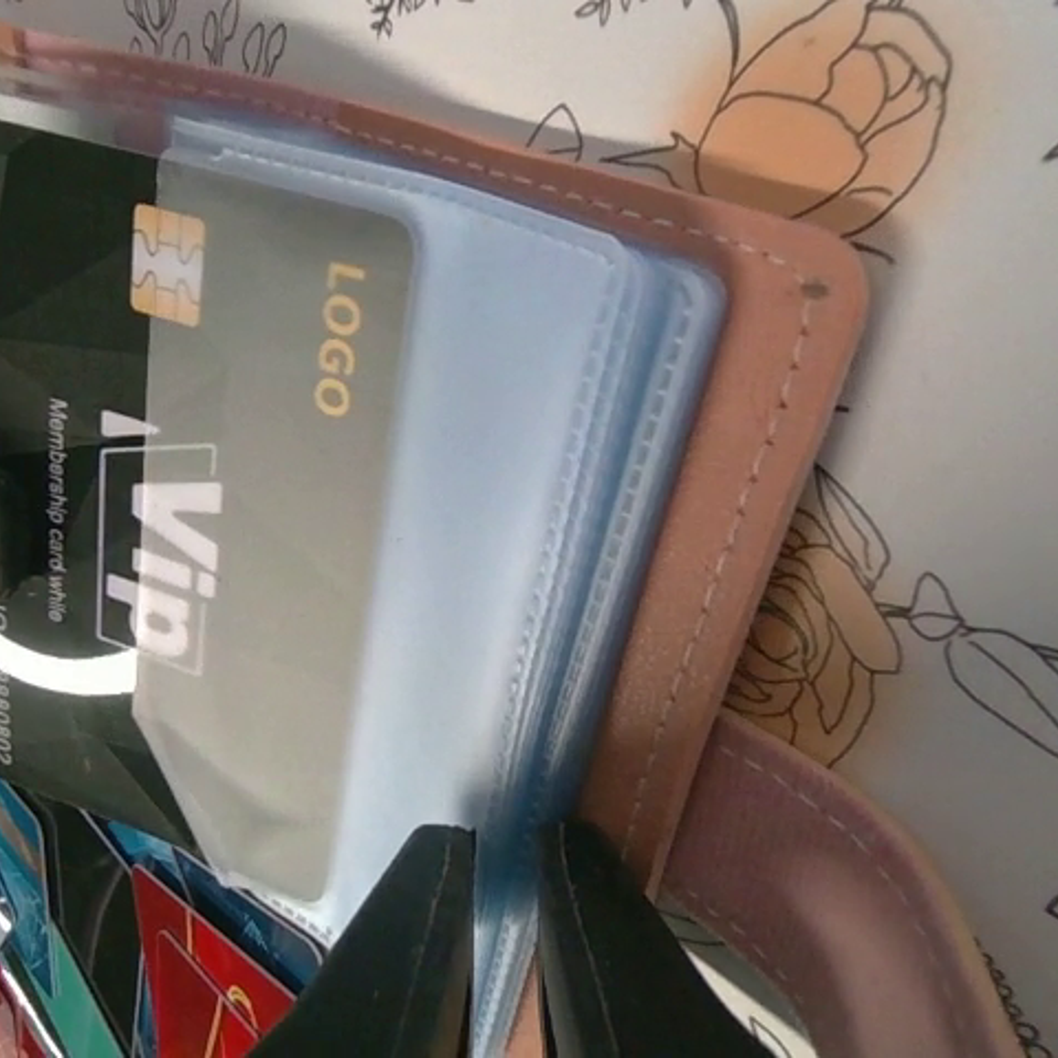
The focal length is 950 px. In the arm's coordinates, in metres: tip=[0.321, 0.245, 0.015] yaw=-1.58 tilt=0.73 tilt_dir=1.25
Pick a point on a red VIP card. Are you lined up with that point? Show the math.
Red VIP card: at (168, 915)
Spot straight below the gripper: (519, 874)
Gap right in the image ~ -0.086 m
Gap up in the image ~ -0.047 m
Image right, in the arm's axes = (cos(yaw), sin(yaw)) = (cos(-1.58), sin(-1.58)) = (-0.009, -1.000)
Image up, in the arm's axes = (-sin(yaw), cos(yaw)) = (1.000, -0.009)
Move = gap right * image right + gap up * image up = -0.086 * (-0.009, -1.000) + (-0.047) * (1.000, -0.009) = (-0.046, 0.086) m
Target = tip + move = (0.321, 0.245) + (-0.046, 0.086) = (0.275, 0.331) m
Distance to move = sqrt((-0.046)**2 + 0.086**2) = 0.098 m
Lined up (within 0.02 m)? 0.098 >= 0.02, so no
